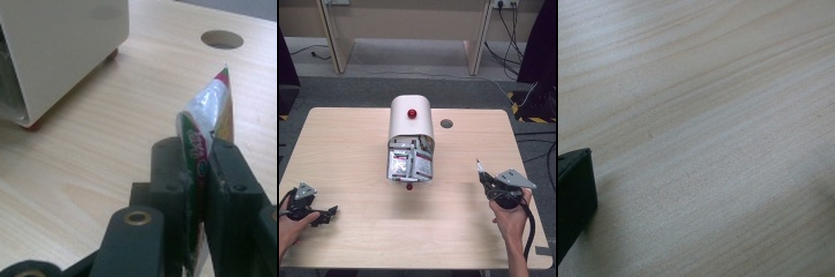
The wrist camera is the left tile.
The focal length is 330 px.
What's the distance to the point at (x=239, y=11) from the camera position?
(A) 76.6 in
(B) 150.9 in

A

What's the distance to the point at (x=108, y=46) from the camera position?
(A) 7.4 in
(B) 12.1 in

B

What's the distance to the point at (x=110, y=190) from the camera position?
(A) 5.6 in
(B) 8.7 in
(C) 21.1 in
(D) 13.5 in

B

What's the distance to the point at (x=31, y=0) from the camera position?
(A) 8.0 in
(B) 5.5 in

A

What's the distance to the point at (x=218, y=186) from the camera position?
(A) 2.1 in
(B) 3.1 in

B

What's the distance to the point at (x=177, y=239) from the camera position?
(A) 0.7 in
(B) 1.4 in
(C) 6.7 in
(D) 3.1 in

D

